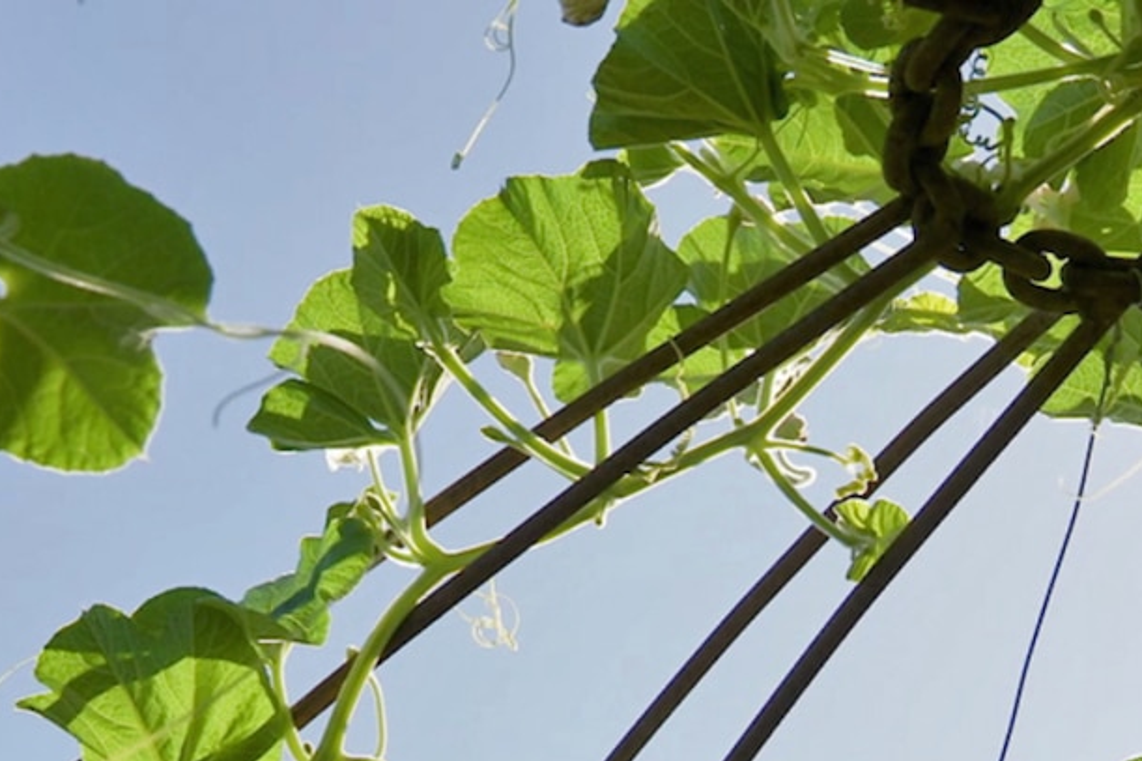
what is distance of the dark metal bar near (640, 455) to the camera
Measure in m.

Around 1.41 m

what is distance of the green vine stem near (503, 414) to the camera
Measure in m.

Around 1.56 m

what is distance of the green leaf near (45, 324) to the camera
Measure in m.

Around 1.13 m

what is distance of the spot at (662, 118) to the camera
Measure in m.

Around 1.55 m

